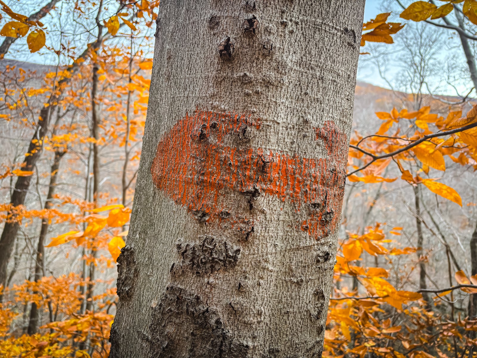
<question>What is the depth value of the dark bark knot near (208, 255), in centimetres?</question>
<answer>~45.5 cm</answer>
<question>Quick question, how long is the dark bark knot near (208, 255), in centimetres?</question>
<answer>~8.5 cm</answer>
